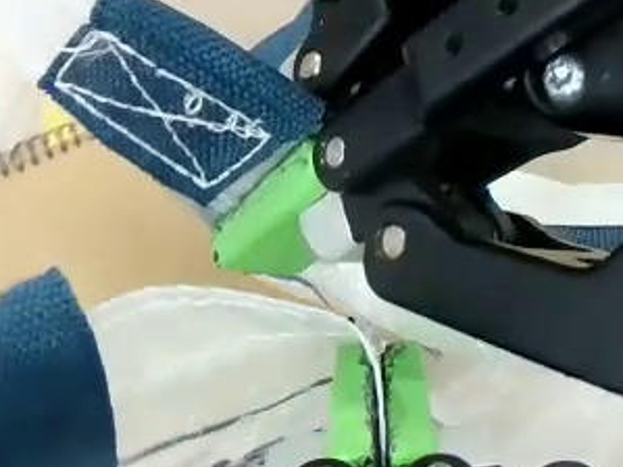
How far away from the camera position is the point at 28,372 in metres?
0.099

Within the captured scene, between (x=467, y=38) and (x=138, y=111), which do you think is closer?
(x=467, y=38)

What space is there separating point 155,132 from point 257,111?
0.019 meters

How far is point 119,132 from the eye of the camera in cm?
12.4

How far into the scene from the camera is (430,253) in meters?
0.091

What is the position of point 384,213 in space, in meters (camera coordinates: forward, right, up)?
(0.098, 0.009, 0.003)

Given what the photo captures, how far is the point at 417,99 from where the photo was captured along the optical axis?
0.092 m

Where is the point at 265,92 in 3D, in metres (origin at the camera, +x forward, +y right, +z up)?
(0.114, -0.007, 0.021)

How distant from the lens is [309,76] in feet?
0.371

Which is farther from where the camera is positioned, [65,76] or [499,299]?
[65,76]

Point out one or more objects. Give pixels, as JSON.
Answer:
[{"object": "kraft-card notebook", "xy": [59, 224]}]

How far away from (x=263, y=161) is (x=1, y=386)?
5.4 cm

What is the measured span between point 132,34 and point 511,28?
62 millimetres

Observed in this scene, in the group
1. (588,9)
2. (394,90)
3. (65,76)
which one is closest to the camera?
(588,9)

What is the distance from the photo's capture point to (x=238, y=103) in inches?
4.59

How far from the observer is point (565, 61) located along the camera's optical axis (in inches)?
3.15

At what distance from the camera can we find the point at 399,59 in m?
0.106
